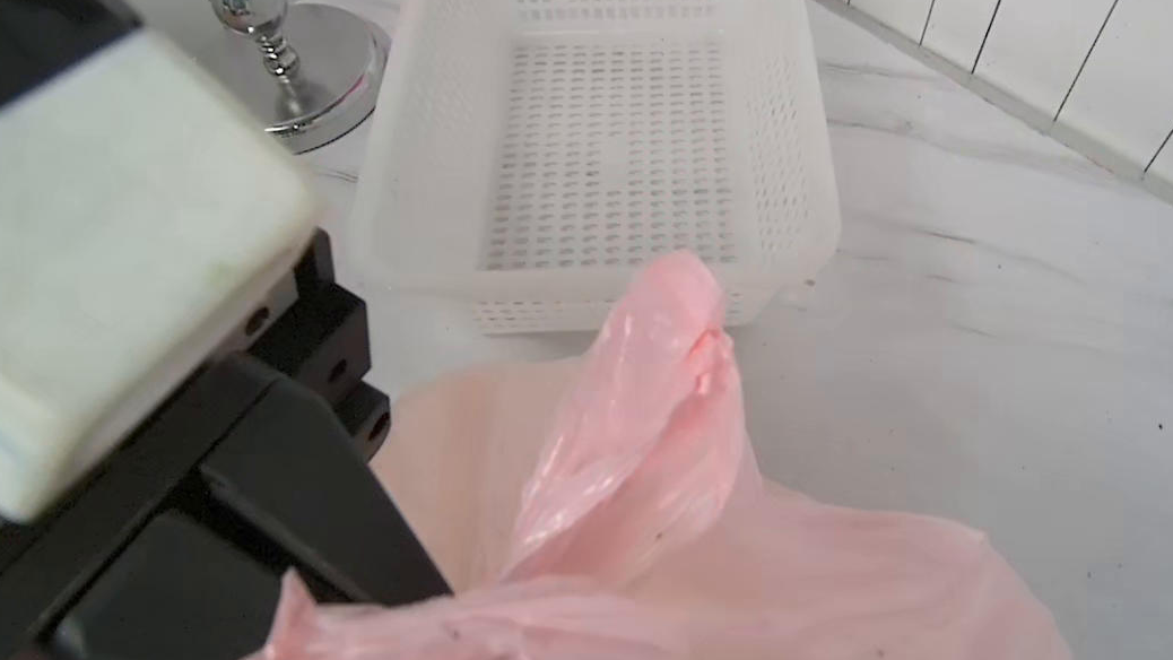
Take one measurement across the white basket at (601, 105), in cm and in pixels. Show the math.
Actual span ≈ 26.5 cm
Edges: (375, 115), (820, 95)
Span in pixels = sqrt((820 - 375)^2 + (115 - 95)^2) = 445 px
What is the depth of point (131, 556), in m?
0.114
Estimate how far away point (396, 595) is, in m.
0.131
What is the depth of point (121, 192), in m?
0.060
